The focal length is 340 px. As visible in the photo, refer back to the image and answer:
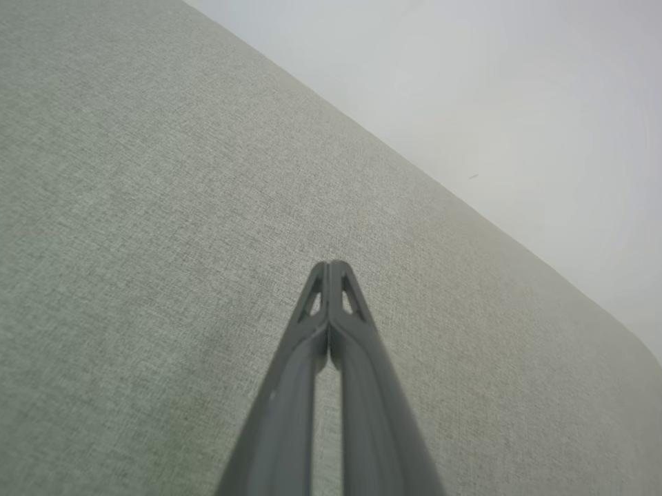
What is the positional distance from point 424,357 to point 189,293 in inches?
5.70

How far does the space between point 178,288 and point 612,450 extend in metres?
0.368

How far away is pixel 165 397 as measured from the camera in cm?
12.6

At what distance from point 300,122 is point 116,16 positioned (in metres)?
0.171

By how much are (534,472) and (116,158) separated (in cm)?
31.5

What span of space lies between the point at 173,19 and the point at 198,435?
367 mm

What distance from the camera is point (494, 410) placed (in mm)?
217

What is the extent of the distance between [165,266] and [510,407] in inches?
9.46

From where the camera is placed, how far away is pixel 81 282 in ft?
0.432

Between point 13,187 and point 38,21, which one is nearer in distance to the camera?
point 13,187

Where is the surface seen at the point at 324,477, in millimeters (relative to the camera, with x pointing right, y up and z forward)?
(-3, -101, 140)

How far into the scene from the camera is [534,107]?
0.553 metres

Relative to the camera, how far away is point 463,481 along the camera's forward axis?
175 mm

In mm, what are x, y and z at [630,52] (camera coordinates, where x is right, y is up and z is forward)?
(445, 291, 484)

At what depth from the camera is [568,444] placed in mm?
238

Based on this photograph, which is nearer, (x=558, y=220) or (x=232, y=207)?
(x=232, y=207)

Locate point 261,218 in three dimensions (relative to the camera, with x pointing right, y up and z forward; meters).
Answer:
(-0.042, 0.018, 0.202)

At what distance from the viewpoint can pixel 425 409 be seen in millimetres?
186

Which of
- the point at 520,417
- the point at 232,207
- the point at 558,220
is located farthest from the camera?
the point at 558,220

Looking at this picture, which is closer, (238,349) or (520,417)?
(238,349)

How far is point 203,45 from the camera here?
313mm

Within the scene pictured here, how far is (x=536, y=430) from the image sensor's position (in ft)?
0.751

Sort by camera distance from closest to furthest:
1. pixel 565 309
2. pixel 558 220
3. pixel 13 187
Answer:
1. pixel 13 187
2. pixel 565 309
3. pixel 558 220
